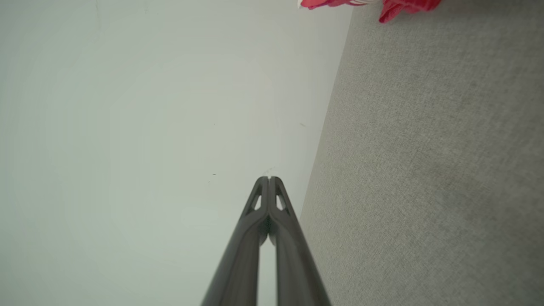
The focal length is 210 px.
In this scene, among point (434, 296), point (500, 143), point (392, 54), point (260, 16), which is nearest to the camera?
point (500, 143)

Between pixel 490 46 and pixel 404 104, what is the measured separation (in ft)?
0.23

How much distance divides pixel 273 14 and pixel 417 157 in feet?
1.55

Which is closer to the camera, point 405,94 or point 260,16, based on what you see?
point 405,94

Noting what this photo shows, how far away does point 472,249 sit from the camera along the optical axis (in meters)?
0.12

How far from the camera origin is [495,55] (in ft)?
0.35

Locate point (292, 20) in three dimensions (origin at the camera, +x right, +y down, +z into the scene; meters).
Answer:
(0.051, -0.342, 0.476)

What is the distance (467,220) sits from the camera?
121mm

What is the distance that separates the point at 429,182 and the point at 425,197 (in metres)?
0.01

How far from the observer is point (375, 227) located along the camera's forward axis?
215 mm

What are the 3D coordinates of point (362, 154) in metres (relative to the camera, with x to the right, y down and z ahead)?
(0.110, -0.018, 0.249)

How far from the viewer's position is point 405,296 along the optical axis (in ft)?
0.56

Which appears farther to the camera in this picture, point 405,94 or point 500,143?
point 405,94

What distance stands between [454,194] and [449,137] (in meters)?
0.04

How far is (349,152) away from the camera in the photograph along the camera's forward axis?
0.935 feet

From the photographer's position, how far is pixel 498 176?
0.10 metres

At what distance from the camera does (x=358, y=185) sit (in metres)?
0.26

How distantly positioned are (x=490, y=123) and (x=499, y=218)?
0.05 meters

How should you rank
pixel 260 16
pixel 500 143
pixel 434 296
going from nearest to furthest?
pixel 500 143 → pixel 434 296 → pixel 260 16

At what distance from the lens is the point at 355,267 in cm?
25.6

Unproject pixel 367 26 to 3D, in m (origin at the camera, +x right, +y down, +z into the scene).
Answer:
(0.119, -0.175, 0.251)

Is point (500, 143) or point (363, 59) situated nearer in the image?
point (500, 143)

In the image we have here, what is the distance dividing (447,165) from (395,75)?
0.10m
